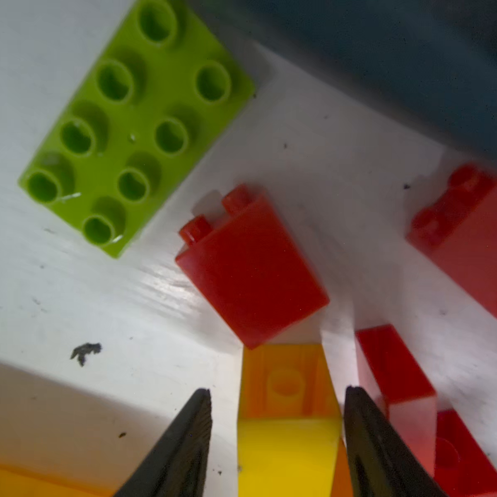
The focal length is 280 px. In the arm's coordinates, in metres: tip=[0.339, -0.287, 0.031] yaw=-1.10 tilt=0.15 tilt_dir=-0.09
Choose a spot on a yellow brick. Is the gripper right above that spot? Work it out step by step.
Yellow brick: at (288, 447)
Where the gripper would land: (281, 402)
Gap right in the image ≈ 0.001 m
Gap up in the image ≈ 0.000 m
Image right, in the arm's axes = (cos(yaw), sin(yaw)) = (cos(-1.10), sin(-1.10)) = (0.454, -0.891)
Image up, in the arm's axes = (-sin(yaw), cos(yaw)) = (0.891, 0.454)
Move = gap right × image right + gap up × image up = 0.001 × (0.454, -0.891) + 0.000 × (0.891, 0.454) = (0.000, -0.001) m
Goal = tip + move = (0.339, -0.287) + (0.000, -0.001) = (0.339, -0.288) m
Length of the move = √(0.000² + (-0.001)²) = 0.001 m
Lined up (within 0.02 m)? 0.001 < 0.02, so yes
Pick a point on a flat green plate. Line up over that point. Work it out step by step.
Flat green plate: at (133, 129)
Where the gripper would land: (281, 402)
Gap right in the image ≈ -0.038 m
Gap up in the image ≈ 0.081 m
Image right, in the arm's axes = (cos(yaw), sin(yaw)) = (cos(-1.10), sin(-1.10)) = (0.454, -0.891)
Image up, in the arm's axes = (-sin(yaw), cos(yaw)) = (0.891, 0.454)
Move = gap right × image right + gap up × image up = -0.038 × (0.454, -0.891) + 0.081 × (0.891, 0.454) = (0.055, 0.071) m
Goal = tip + move = (0.339, -0.287) + (0.055, 0.071) = (0.394, -0.216) m
Length of the move = √(0.055² + 0.071²) = 0.090 m
Lined up to begin with (within 0.02 m)? 0.090 ≥ 0.02, so no
